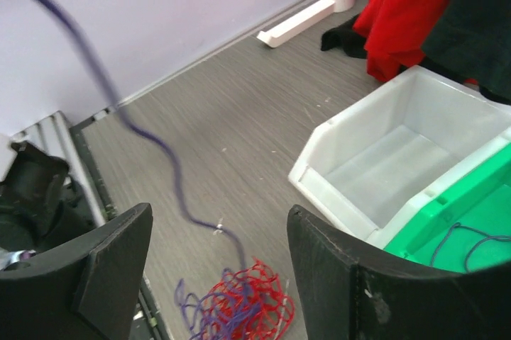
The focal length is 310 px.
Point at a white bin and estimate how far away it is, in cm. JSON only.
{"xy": [403, 143], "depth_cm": 36.6}
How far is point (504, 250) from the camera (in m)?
0.273
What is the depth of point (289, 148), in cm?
40.7
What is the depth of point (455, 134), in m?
0.327
